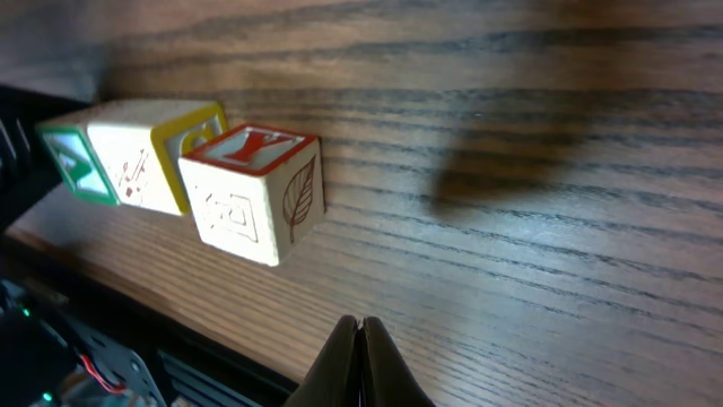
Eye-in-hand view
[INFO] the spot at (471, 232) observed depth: 108 mm.
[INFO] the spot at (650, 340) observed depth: 101 mm.
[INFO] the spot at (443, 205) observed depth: 108 mm.
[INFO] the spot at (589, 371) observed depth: 115 mm.
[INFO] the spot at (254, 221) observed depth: 101 mm.
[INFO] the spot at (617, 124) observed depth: 79 mm.
